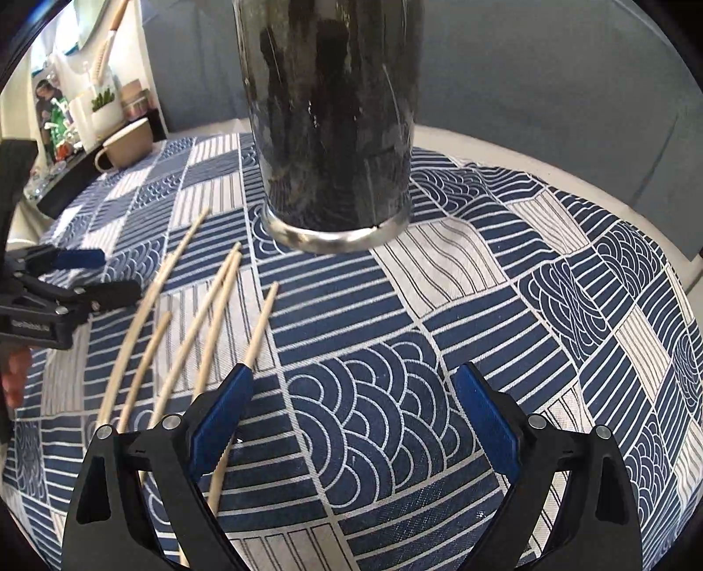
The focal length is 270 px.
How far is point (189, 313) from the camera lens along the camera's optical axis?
14.6 cm

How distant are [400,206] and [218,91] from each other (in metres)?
0.438

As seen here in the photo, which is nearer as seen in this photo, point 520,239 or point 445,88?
point 520,239

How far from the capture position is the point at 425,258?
0.556 feet

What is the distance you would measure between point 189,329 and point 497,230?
8.75 inches

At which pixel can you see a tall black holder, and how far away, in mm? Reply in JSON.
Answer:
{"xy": [334, 132], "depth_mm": 118}

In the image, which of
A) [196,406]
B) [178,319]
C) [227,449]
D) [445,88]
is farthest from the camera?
[445,88]

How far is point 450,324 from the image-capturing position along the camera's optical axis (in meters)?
0.139

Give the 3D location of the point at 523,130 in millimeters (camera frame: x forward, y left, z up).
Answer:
(257, -228, 215)

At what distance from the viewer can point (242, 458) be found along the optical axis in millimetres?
98

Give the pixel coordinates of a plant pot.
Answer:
(107, 110)

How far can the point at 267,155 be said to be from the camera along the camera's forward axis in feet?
0.458

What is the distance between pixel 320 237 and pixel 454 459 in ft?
0.483

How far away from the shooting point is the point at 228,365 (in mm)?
126

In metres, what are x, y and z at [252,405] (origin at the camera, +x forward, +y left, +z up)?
(0.114, 0.046, -0.053)

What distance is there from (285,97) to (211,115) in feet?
1.465

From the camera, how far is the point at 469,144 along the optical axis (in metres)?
0.294

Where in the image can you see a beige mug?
[128, 147]

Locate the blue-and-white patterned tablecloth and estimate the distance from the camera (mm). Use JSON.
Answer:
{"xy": [505, 308], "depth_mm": 144}

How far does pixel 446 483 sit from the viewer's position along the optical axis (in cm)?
9.1

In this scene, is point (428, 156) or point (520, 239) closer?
point (520, 239)
